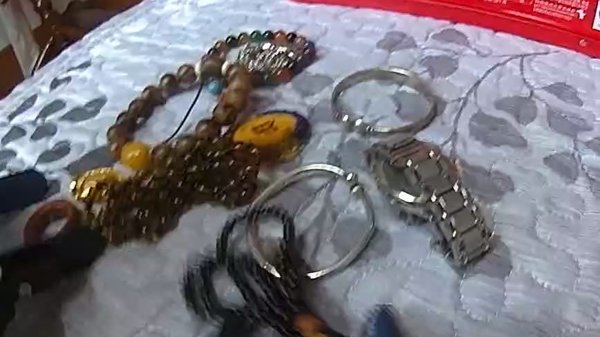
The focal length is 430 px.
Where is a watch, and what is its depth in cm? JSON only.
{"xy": [416, 177], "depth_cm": 13.8}
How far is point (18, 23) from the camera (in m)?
1.21
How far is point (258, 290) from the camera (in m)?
0.13
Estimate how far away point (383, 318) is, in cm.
11.0
